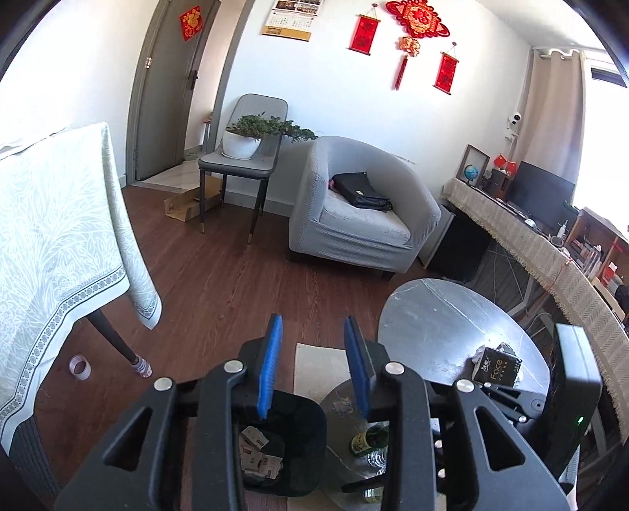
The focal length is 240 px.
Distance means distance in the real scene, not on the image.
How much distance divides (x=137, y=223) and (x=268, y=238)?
86.6cm

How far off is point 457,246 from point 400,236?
740mm

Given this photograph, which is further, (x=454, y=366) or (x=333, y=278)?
(x=333, y=278)

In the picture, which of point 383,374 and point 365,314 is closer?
point 383,374

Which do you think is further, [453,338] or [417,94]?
[417,94]

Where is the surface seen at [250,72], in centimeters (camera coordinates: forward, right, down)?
(119.2, -40.8, -123.5)

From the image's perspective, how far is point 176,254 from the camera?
1.10 m

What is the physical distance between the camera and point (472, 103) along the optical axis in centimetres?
120.3

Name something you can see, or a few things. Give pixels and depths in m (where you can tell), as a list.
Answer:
- pale cloth (51, 236)
- bin (311, 417): 0.442 m
- tape roll (80, 366)
- black tissue pack (497, 372): 0.246 m
- table (433, 315): 0.385 m
- grey armchair (366, 232): 1.124 m

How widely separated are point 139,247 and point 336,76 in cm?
155.5

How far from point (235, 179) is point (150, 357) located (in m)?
1.33

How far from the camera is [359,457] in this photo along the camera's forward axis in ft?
1.49

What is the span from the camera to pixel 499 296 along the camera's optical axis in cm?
133.7

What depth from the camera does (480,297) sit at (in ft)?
1.60

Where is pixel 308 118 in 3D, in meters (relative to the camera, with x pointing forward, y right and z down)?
(1.381, -0.023, -0.922)

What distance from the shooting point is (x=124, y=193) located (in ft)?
4.83

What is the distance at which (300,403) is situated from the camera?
444mm

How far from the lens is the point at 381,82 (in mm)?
1214
